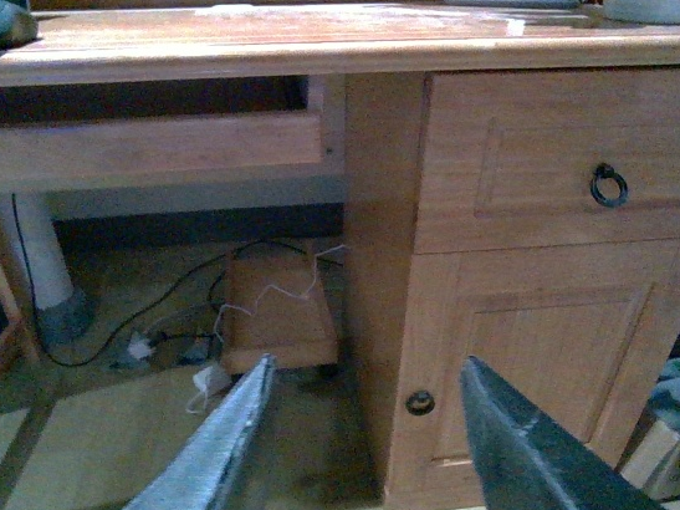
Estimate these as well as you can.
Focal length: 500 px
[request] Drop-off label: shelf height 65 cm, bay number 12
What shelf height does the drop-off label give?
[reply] The label gives a shelf height of 65 cm.
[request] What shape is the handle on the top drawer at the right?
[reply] A round ring
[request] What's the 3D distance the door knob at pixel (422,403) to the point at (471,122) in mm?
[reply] 395 millimeters
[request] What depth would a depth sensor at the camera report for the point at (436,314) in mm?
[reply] 605 millimeters
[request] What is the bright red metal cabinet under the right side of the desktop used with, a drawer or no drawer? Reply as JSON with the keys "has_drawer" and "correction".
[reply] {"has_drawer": true, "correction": "The cabinet is light brown wood, not bright red metal."}
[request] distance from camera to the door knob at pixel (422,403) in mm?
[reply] 687 millimeters
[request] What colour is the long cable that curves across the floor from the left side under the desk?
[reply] The long cable is black.
